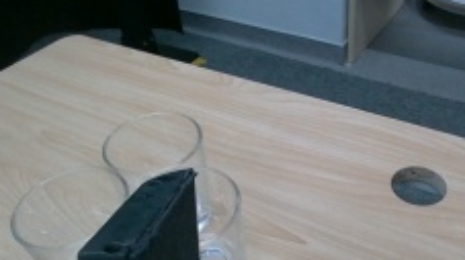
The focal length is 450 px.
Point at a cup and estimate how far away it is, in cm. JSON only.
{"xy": [68, 205], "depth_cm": 31.6}
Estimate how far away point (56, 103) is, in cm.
52.2
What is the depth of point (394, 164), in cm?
42.4
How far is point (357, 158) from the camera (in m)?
0.432
